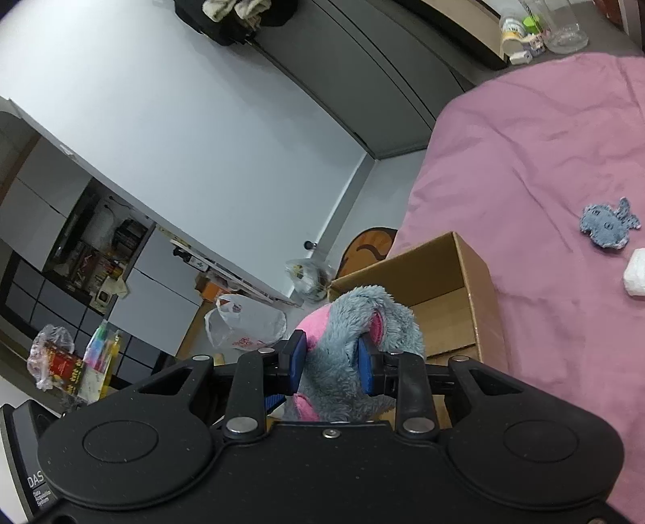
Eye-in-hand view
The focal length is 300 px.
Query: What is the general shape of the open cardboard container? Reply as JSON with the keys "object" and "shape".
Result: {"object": "cardboard box", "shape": "rectangular"}
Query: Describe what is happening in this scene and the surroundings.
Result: A black gripper is holding a fuzzy grey and pink plush toy by an open cardboard box. A bed with a pink cover is on the right, with a small blue-grey plush toy lying on it. On the left, past a white wall or door, there is a kitchen-like area with cabinets, plastic bags and a dark tiled surface.
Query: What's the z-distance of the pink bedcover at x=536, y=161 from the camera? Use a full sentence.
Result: In camera coordinates, the pink bedcover at x=536, y=161 has a depth of 0.302 m.
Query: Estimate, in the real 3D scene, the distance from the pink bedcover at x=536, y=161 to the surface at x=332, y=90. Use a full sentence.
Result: The 3D distance between the pink bedcover at x=536, y=161 and the surface at x=332, y=90 comes to 1.236 m.
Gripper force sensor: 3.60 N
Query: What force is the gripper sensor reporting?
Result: The gripper force sensor is reporting 3.60 N.
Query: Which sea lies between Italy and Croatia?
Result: The Adriatic Sea
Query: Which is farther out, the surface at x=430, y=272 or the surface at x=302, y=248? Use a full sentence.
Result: Of the surface at x=430, y=272 and the surface at x=302, y=248, the camera is farther from the surface at x=302, y=248.
